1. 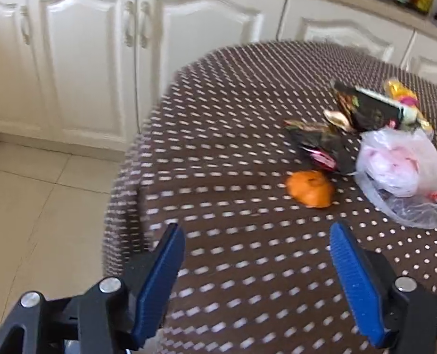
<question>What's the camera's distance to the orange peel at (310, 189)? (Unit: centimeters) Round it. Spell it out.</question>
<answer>twenty centimetres</answer>
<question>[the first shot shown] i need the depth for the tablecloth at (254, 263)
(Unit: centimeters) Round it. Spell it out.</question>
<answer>seventeen centimetres</answer>
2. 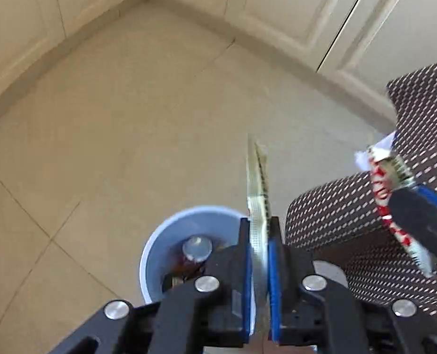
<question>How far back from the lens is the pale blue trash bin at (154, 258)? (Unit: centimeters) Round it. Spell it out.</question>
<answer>fifty-one centimetres</answer>
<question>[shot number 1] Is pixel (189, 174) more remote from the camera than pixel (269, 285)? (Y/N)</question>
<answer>Y</answer>
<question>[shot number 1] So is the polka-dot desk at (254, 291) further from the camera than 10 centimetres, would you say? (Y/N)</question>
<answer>Y</answer>
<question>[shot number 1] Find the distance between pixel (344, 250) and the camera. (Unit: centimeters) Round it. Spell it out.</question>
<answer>ten centimetres</answer>
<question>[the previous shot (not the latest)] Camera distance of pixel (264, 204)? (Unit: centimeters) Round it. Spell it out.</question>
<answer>twenty centimetres</answer>
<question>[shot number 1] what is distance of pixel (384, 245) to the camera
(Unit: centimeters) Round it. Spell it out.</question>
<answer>eighteen centimetres</answer>
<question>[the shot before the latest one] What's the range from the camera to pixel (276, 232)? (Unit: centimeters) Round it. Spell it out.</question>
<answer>eighteen centimetres</answer>
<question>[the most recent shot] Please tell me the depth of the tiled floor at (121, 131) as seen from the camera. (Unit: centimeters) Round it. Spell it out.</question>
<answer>eighty-five centimetres</answer>
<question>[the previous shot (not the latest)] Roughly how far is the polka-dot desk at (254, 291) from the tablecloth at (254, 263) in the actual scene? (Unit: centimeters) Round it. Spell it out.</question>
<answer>two centimetres</answer>
